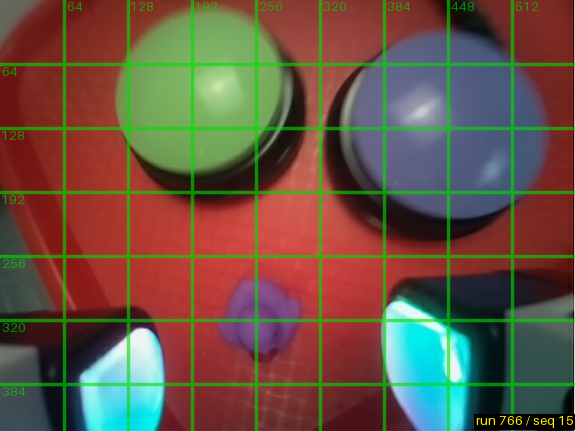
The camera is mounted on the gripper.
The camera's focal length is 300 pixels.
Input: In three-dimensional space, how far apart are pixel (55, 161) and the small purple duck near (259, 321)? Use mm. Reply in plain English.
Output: Straight-line distance, pixel (55, 161) to the small purple duck near (259, 321): 144 mm.
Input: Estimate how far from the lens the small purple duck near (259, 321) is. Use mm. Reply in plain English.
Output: The camera is separated from the small purple duck near (259, 321) by 117 mm.
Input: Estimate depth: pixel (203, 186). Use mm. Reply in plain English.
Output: The estimated depth of pixel (203, 186) from the camera is 128 mm.
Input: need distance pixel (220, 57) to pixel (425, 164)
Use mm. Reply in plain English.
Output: Going straight from pixel (220, 57) to pixel (425, 164) covers 88 mm.
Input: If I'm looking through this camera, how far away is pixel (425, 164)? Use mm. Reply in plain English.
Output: The camera is separated from pixel (425, 164) by 103 mm.
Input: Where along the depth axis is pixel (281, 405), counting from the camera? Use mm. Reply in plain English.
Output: Measured from the camera, pixel (281, 405) is 131 mm away.
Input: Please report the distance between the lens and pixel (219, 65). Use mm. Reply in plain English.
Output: The camera sees pixel (219, 65) at a depth of 115 mm.
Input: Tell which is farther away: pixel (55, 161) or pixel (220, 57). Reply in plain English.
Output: Comparing pixel (220, 57) and pixel (55, 161), the more distant object is pixel (55, 161).
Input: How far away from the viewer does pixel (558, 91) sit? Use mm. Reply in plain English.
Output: Pixel (558, 91) is at a depth of 126 mm.
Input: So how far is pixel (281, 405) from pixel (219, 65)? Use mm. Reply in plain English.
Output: The distance of pixel (281, 405) from pixel (219, 65) is about 148 mm.
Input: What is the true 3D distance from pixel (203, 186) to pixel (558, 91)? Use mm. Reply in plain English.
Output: The direct distance between pixel (203, 186) and pixel (558, 91) works out to 176 mm.
